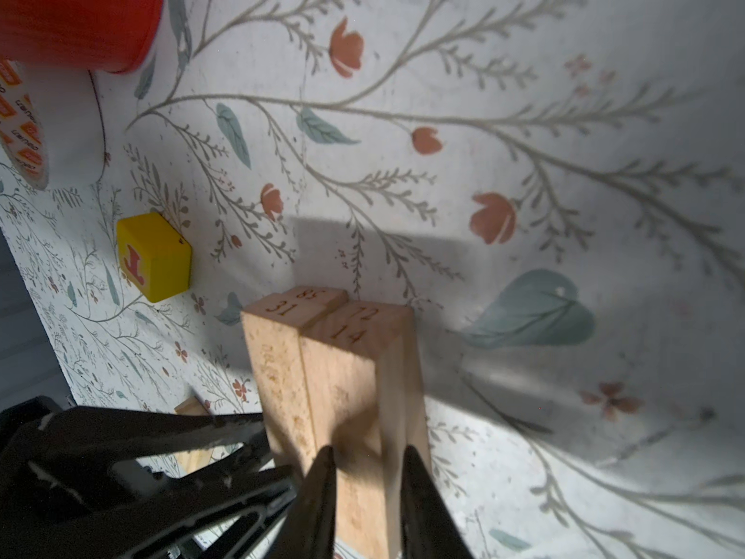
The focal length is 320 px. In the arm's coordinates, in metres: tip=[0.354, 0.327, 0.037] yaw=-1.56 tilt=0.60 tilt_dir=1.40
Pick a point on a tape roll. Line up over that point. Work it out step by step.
Tape roll: pixel (38, 102)
Going straight down, the gripper lands at: (364, 463)
Gap right in the image ~ -0.173 m
Gap up in the image ~ 0.099 m
Image right, in the arm's axes = (cos(yaw), sin(yaw)) = (cos(-1.56), sin(-1.56)) = (0.011, -1.000)
Image up, in the arm's axes = (-sin(yaw), cos(yaw)) = (1.000, 0.011)
Move = gap right * image right + gap up * image up = -0.173 * (0.011, -1.000) + 0.099 * (1.000, 0.011) = (0.097, 0.174) m
New position = tip + move = (0.354, 0.327) + (0.097, 0.174) = (0.451, 0.501) m
Length of the move = sqrt(0.097**2 + 0.174**2) = 0.199 m
Lined up already (within 0.02 m)? 0.199 >= 0.02, so no
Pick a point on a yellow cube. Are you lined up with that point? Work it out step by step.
Yellow cube: pixel (153, 249)
Going straight down, the gripper lands at: (364, 463)
Gap right in the image ~ -0.120 m
Gap up in the image ~ 0.040 m
Image right, in the arm's axes = (cos(yaw), sin(yaw)) = (cos(-1.56), sin(-1.56)) = (0.011, -1.000)
Image up, in the arm's axes = (-sin(yaw), cos(yaw)) = (1.000, 0.011)
Move = gap right * image right + gap up * image up = -0.120 * (0.011, -1.000) + 0.040 * (1.000, 0.011) = (0.039, 0.120) m
New position = tip + move = (0.354, 0.327) + (0.039, 0.120) = (0.393, 0.447) m
Length of the move = sqrt(0.039**2 + 0.120**2) = 0.126 m
Lined up (within 0.02 m)? 0.126 >= 0.02, so no
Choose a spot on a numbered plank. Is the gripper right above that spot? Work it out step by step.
Numbered plank: pixel (281, 315)
Going straight down, the gripper lands at: (364, 463)
Gap right in the image ~ -0.029 m
Gap up in the image ~ 0.037 m
Image right, in the arm's axes = (cos(yaw), sin(yaw)) = (cos(-1.56), sin(-1.56)) = (0.011, -1.000)
Image up, in the arm's axes = (-sin(yaw), cos(yaw)) = (1.000, 0.011)
Move = gap right * image right + gap up * image up = -0.029 * (0.011, -1.000) + 0.037 * (1.000, 0.011) = (0.037, 0.029) m
New position = tip + move = (0.354, 0.327) + (0.037, 0.029) = (0.391, 0.356) m
Length of the move = sqrt(0.037**2 + 0.029**2) = 0.047 m
Lined up (within 0.02 m)? 0.047 >= 0.02, so no
